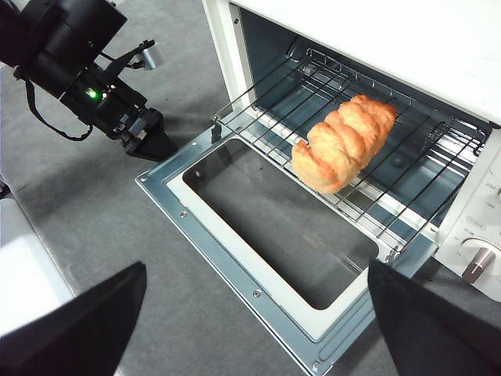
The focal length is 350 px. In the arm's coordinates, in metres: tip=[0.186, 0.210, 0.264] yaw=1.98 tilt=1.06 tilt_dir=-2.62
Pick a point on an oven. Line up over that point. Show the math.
Oven: at (438, 47)
Where the gripper would land: below the picture
Offset right in the picture ~ 0.113 m
Offset up in the picture ~ 0.163 m
Picture right, in the arm's axes = (cos(yaw), sin(yaw)) = (cos(1.98), sin(1.98)) = (-0.398, 0.917)
Picture up, in the arm's axes = (-sin(yaw), cos(yaw)) = (-0.917, -0.398)
Move = offset right * picture right + offset up * picture up = 0.113 * (-0.398, 0.917) + 0.163 * (-0.917, -0.398) = (-0.194, 0.039) m
Target = tip + move = (0.186, 0.210) + (-0.194, 0.039) = (-0.008, 0.249) m
Distance to move = sqrt((-0.194)**2 + 0.039**2) = 0.198 m
Lined up before moving (within 0.02 m)? 0.198 >= 0.02, so no
